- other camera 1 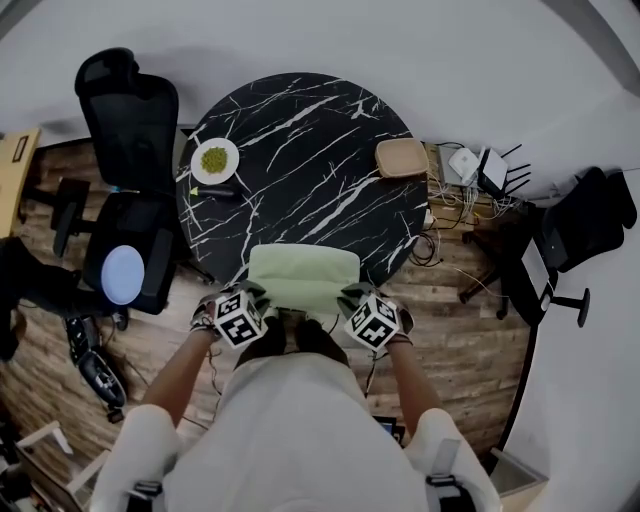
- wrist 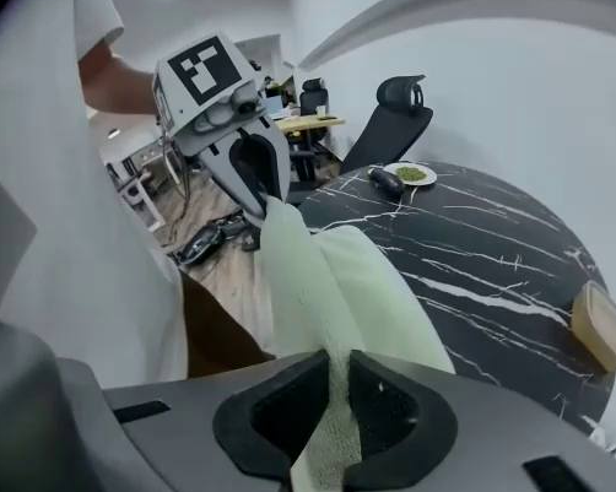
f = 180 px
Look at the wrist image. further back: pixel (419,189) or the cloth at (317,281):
Pixel (419,189).
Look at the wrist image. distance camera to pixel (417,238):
30cm.
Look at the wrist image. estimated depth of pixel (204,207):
235cm.
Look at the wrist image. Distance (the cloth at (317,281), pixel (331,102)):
271cm.
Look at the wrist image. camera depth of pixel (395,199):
40cm.
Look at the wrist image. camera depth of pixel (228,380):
6cm.
